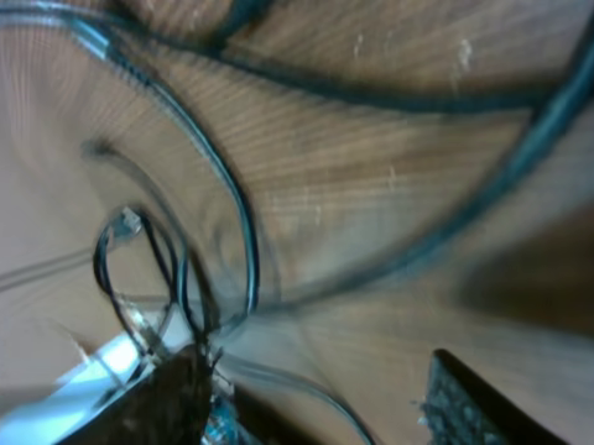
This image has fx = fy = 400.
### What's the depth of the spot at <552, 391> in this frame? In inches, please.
About 4 in

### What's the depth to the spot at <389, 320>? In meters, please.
About 0.13 m

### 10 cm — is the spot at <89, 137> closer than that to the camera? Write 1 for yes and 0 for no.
0

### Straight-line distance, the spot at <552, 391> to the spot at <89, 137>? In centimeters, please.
About 28 cm

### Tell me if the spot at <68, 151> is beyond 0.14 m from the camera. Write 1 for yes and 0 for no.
1

